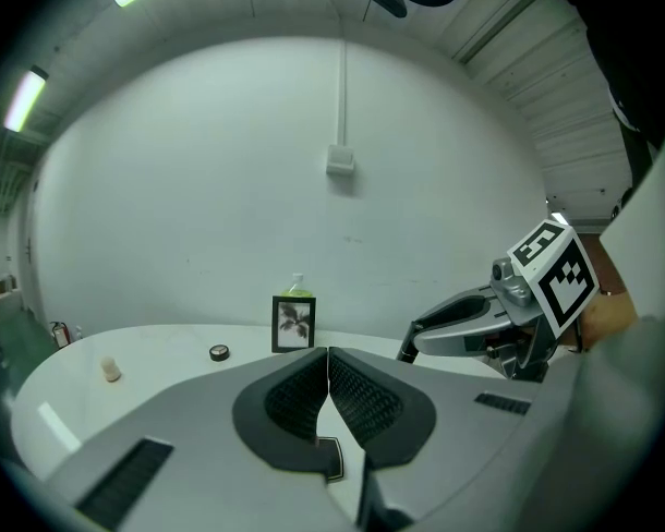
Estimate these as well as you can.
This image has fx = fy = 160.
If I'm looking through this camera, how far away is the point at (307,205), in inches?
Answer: 20.9 inches.
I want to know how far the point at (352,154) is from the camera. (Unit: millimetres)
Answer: 491 millimetres.
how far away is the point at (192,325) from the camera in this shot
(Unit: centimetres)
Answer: 45.0 centimetres.
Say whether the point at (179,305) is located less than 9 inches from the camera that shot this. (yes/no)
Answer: No.
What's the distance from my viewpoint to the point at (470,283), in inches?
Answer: 26.6 inches.
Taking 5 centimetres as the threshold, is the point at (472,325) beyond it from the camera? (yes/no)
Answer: Yes.
